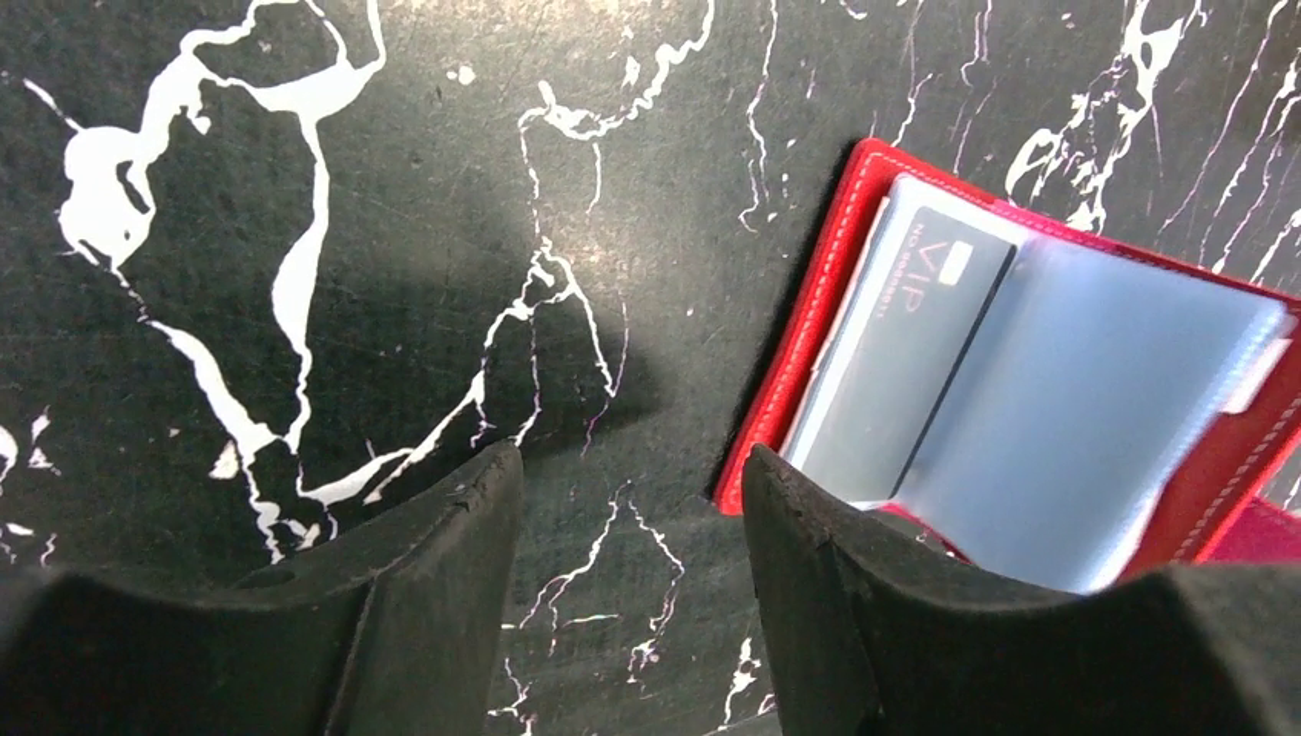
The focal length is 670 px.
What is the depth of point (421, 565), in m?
0.08
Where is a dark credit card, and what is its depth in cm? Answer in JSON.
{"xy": [950, 264], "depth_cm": 17.4}
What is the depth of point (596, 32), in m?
0.12
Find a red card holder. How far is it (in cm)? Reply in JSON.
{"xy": [1212, 520], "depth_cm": 15.0}
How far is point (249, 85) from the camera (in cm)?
10.0
